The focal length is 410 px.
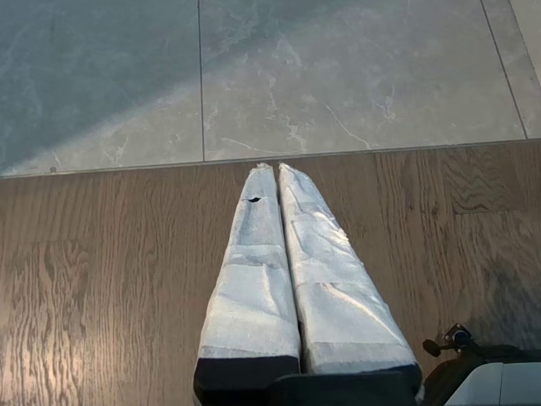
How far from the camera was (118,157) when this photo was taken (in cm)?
75.5

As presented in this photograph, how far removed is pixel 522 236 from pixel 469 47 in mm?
400

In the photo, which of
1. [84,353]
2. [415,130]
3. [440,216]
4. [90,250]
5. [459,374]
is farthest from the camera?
[415,130]

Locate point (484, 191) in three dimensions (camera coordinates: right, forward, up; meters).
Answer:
(0.383, 0.768, 0.020)

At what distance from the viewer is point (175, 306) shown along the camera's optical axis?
675 mm

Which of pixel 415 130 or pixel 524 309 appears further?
pixel 415 130

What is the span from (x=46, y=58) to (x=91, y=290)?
1.653ft

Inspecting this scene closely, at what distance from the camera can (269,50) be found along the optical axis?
0.851m

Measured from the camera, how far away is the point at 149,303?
0.674 metres

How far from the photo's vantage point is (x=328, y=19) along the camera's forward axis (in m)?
0.883

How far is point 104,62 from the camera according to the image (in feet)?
2.703

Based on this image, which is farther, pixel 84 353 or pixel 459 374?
pixel 84 353

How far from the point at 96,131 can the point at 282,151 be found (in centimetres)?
36.1

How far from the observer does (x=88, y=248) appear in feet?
2.283

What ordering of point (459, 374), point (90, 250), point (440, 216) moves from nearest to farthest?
point (459, 374) < point (90, 250) < point (440, 216)

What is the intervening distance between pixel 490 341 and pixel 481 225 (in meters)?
0.195

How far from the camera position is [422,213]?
0.751 meters

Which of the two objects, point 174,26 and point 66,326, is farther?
point 174,26

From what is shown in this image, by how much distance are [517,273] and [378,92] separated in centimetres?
40.9

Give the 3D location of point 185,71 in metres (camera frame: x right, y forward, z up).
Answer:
(-0.177, 0.826, 0.269)

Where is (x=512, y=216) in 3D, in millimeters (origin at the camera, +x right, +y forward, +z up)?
(424, 756, -25)

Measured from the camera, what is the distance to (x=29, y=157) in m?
0.745

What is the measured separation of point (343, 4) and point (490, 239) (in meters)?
0.566
